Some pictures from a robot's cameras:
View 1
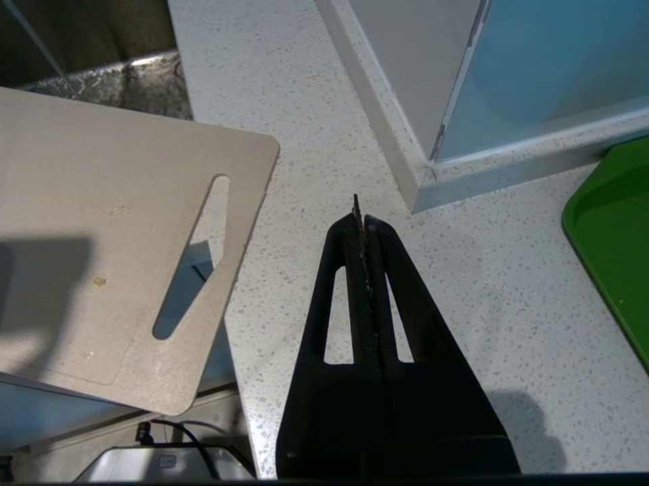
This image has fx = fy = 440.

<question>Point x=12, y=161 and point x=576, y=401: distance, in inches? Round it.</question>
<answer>20 inches</answer>
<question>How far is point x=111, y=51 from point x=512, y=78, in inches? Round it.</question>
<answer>26 inches</answer>
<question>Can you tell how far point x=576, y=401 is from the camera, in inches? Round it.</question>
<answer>12 inches</answer>
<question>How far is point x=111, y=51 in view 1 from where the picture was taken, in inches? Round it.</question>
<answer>28 inches</answer>
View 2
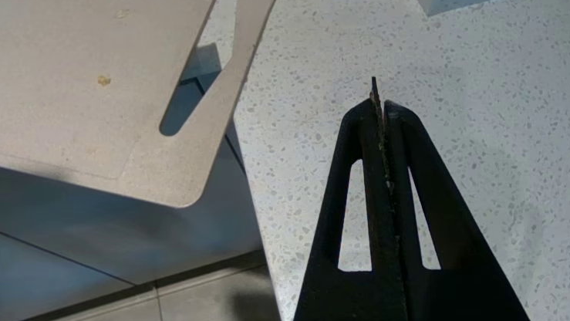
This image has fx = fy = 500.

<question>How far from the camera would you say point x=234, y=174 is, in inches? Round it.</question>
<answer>27 inches</answer>
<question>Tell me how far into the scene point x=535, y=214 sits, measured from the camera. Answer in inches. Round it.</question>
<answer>13 inches</answer>
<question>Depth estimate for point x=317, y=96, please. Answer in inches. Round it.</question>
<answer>15 inches</answer>
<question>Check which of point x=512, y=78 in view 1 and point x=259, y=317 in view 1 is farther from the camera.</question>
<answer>Point x=259, y=317 in view 1</answer>
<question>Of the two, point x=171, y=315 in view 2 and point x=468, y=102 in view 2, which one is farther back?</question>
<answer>Point x=171, y=315 in view 2</answer>
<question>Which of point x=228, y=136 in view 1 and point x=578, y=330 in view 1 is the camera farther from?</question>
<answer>Point x=228, y=136 in view 1</answer>
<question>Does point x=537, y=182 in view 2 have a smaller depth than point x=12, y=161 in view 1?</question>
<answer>Yes</answer>
